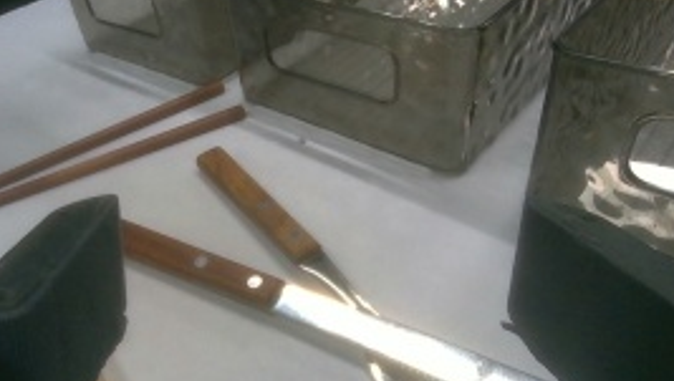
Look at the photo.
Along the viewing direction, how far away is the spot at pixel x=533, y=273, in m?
0.093m
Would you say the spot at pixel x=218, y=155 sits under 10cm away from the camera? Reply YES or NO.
NO
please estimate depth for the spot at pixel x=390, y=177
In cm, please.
27.9cm
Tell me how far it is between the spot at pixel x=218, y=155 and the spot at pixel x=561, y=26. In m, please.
0.198m
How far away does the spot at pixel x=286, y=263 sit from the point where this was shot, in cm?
23.9cm
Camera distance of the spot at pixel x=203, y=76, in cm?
35.5cm
